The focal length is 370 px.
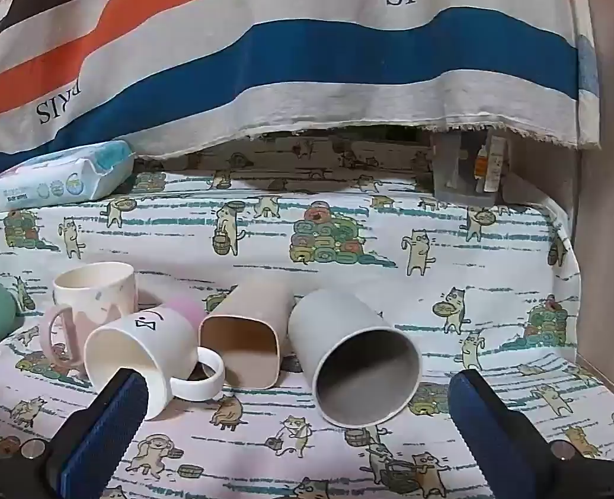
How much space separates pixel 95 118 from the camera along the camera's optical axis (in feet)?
1.376

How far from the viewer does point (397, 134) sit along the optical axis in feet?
1.667

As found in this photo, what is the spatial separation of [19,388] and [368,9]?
1.699 ft

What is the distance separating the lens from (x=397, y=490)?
18.4cm

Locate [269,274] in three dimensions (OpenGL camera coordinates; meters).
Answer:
(-0.038, -0.025, -0.370)

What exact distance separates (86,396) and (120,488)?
11.6 centimetres

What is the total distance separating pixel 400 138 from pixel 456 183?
0.585 ft

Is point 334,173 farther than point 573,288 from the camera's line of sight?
Yes

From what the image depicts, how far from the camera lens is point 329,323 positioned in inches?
10.21

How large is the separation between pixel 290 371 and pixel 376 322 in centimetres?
11.9

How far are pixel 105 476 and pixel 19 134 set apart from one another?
1.889ft

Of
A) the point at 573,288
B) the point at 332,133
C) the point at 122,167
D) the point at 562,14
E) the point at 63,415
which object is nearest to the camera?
the point at 63,415

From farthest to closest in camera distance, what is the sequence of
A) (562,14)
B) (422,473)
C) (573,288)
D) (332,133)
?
(332,133)
(573,288)
(562,14)
(422,473)

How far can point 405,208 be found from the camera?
361 millimetres

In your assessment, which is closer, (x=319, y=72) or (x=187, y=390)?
(x=187, y=390)

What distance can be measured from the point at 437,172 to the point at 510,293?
0.542 ft

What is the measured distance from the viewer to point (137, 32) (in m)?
0.355

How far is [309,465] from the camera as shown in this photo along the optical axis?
208 millimetres

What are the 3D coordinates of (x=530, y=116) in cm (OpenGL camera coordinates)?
(20.8, 12.6, -27.7)

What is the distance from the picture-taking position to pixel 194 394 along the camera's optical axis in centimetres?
23.1

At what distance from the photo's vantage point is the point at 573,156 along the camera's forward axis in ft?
1.129

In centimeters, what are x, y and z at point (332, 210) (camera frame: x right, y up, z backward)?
(2.6, 3.9, -36.1)

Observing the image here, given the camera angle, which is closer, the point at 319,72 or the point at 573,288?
the point at 319,72
